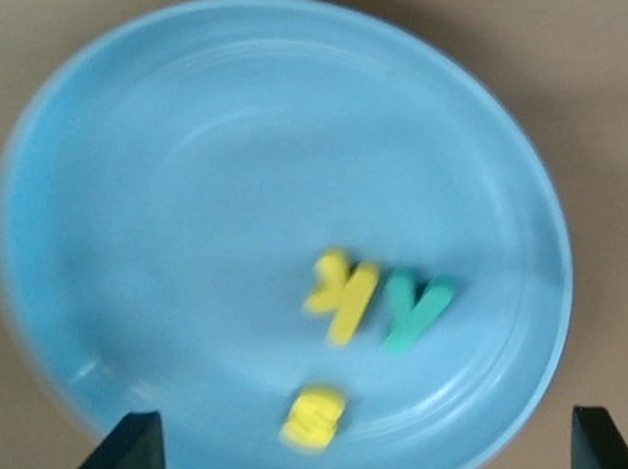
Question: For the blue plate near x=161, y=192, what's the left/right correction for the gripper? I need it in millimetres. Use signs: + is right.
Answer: -80

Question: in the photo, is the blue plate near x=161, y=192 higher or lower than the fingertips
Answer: higher

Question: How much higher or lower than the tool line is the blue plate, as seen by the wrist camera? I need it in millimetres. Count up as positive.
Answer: 44

